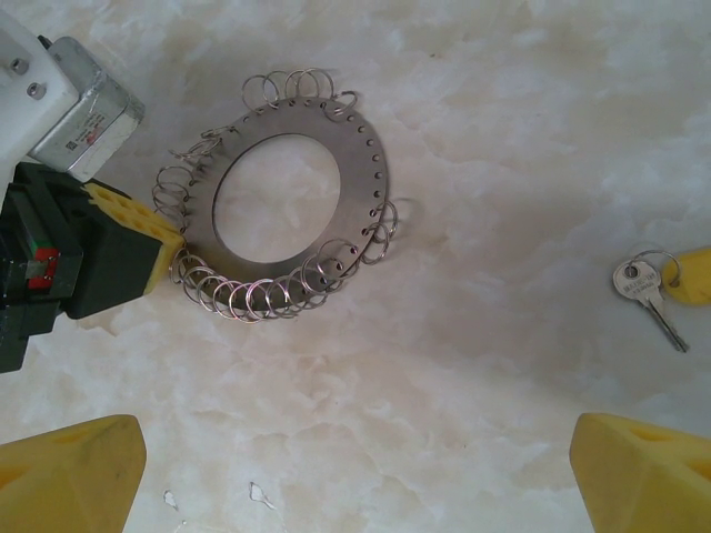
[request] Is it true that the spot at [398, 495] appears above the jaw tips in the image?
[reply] no
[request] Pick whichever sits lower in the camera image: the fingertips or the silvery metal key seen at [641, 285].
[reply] the fingertips
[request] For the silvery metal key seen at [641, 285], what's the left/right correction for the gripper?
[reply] right by 12.4 centimetres
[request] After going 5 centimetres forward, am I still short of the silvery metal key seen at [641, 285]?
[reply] yes
